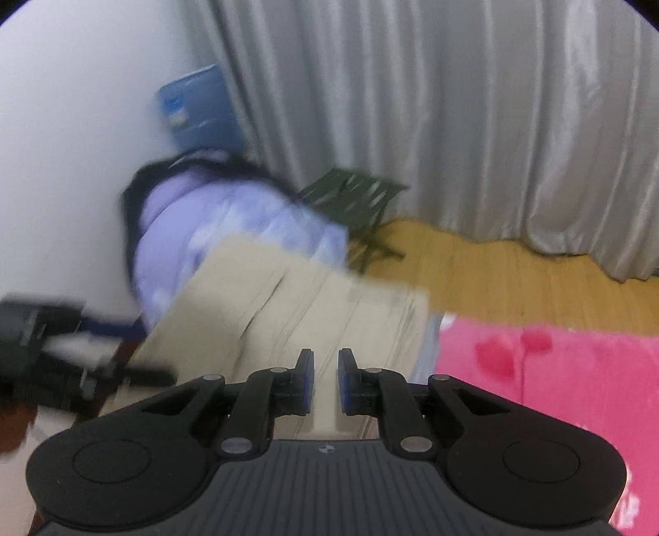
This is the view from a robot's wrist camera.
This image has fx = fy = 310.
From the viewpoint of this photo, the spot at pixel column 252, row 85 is 0.867m away.
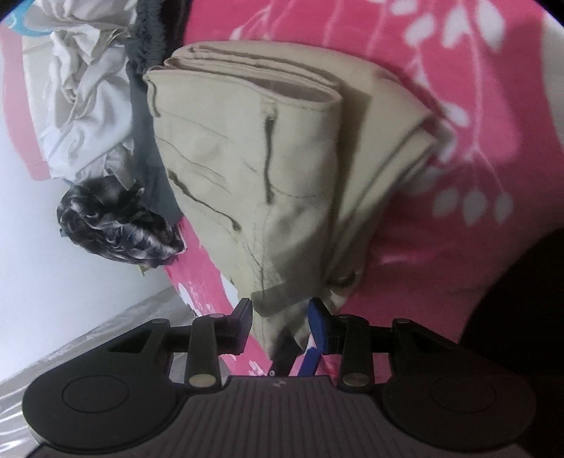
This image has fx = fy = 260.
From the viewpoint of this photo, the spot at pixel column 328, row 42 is 0.100m away.
